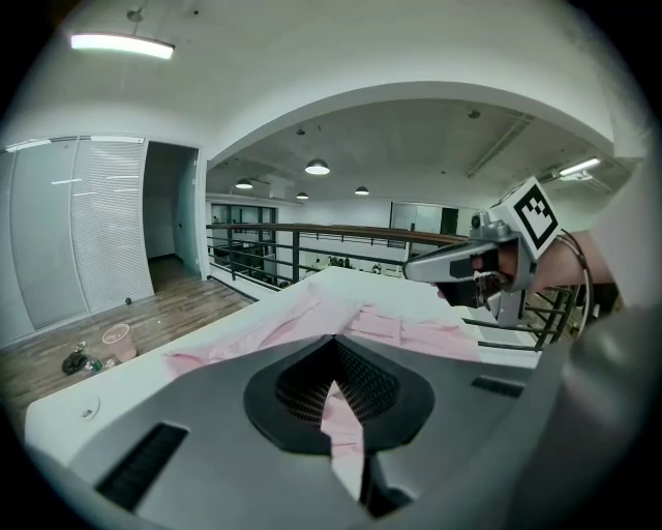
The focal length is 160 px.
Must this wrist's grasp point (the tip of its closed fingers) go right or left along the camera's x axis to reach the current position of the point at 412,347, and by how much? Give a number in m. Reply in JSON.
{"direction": "right", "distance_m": 0.146}

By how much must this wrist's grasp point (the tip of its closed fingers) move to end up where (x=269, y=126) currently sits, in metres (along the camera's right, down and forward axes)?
(-0.781, -1.677, 1.317)

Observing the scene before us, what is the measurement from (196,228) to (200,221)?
0.141m

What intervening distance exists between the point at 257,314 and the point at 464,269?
411 millimetres

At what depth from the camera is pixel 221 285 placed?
7.272 ft

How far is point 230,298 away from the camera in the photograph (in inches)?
73.10

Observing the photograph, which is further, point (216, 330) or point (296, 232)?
point (296, 232)

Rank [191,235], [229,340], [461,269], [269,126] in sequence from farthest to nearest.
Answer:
1. [191,235]
2. [269,126]
3. [229,340]
4. [461,269]

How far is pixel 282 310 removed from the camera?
382 millimetres

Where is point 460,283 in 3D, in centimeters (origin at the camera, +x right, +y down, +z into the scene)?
(16.3, 2.6, 16.8)

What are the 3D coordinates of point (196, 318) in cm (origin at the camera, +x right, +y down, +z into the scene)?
(-153.0, 61.6, 133.6)

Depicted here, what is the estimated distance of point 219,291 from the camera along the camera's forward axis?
78.80 inches

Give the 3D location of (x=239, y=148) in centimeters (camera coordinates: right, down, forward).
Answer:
(-142.9, -172.3, 182.1)

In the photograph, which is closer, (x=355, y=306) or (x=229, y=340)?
(x=229, y=340)

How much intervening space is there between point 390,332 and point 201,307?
2.183 m

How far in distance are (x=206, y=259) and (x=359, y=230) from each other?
2.725m

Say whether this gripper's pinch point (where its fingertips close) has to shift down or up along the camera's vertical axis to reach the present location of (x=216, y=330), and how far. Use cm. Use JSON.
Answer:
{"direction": "down", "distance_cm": 8.6}

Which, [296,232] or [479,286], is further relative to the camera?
[296,232]

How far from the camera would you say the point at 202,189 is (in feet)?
6.616

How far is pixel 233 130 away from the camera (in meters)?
1.643

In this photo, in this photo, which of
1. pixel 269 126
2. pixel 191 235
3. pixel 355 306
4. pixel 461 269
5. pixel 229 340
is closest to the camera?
pixel 461 269

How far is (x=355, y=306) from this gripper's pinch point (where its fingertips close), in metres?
0.315

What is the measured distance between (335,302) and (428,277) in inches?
12.03

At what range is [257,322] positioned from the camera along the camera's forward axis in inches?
12.59

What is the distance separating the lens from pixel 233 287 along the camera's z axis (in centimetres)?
205.1

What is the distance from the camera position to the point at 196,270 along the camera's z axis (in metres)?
2.371

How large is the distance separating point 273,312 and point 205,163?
3157 millimetres
